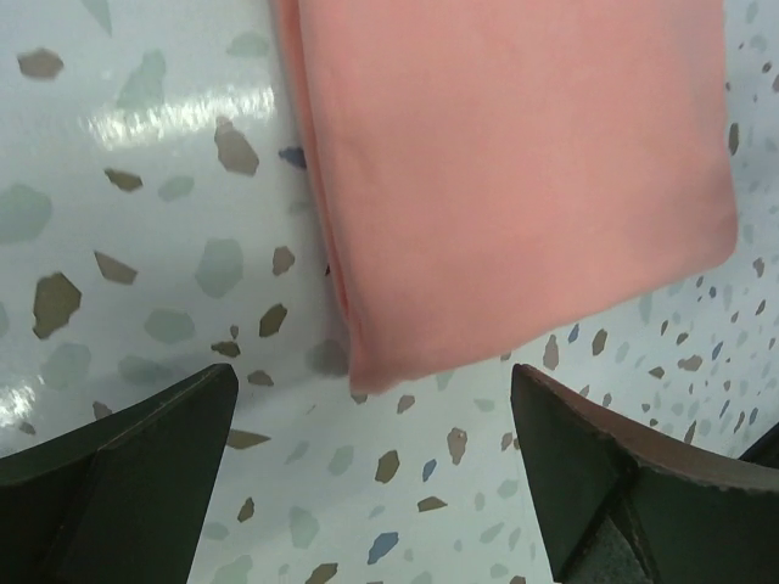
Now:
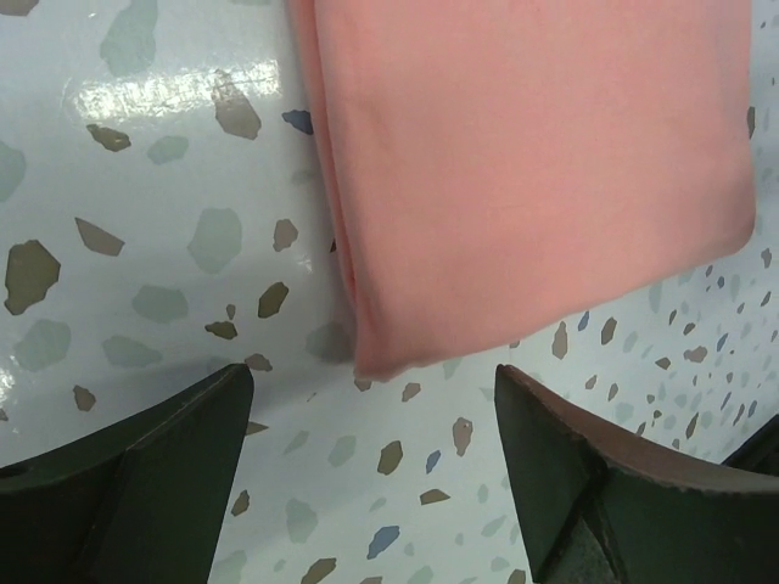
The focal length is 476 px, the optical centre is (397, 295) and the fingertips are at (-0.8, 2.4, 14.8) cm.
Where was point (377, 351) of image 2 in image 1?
[369, 364]
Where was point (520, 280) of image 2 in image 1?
[504, 298]
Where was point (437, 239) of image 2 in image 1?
[422, 261]
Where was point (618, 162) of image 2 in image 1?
[597, 185]
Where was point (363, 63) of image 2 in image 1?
[348, 106]
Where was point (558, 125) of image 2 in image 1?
[535, 153]
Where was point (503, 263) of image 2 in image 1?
[486, 283]
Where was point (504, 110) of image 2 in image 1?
[482, 140]
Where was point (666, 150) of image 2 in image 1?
[644, 171]
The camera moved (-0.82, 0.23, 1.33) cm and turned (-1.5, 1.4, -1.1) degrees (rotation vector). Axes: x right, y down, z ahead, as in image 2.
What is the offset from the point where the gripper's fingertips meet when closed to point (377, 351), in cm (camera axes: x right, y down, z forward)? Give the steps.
In image 1: (369, 364)
Lens distortion: small
With the camera's turn undone = (369, 364) rotated by (1.5, -1.4, 1.1) degrees = (356, 351)
Parallax in x = 356 - 377 = -21 px
Pixels from centre = 356 - 397 = -41 px
Depth = (focal length * move right - pixels from centre * move ahead) / parallax = (476 * (-0.82) - (-41) * 1.33) / (-21) = (-390.32 - (-54.53)) / (-21) = -335.79 / (-21) = 16.0 cm
Right of the camera = (x - centre x) * depth / focal length = (377 - 397) * 16.0 / 476 = -0.7 cm
Down from the camera = (y - centre y) * depth / focal length = (351 - 295) * 16.0 / 476 = 1.9 cm
From the fingertips = (right, down, depth) - fingertips = (-0.7, 1.9, 16.0) - (-0.8, 2.4, 14.8) = (0.1, -0.5, 1.2) cm
Is that point where the fingertips would close? maybe
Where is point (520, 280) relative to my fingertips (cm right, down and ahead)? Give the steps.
In image 1: (504, 298)
Lens distortion: small
With the camera's turn undone = (504, 298) rotated by (1.5, -1.4, 1.1) degrees = (492, 287)
Parallax in x = 492 - 520 = -28 px
Pixels from centre = 492 - 397 = 95 px
Depth = (focal length * move right - pixels from centre * move ahead) / parallax = (476 * (-0.82) - 95 * 1.33) / (-28) = (-390.32 - 126.35) / (-28) = -516.67 / (-28) = 18.5 cm
Right of the camera = (x - centre x) * depth / focal length = (520 - 397) * 18.5 / 476 = 4.8 cm
Down from the camera = (y - centre y) * depth / focal length = (280 - 295) * 18.5 / 476 = -0.6 cm
From the fingertips = (right, down, depth) - fingertips = (4.8, -0.6, 18.5) - (-0.8, 2.4, 14.8) = (5.6, -3.0, 3.7) cm
Is that point where the fingertips would close? no
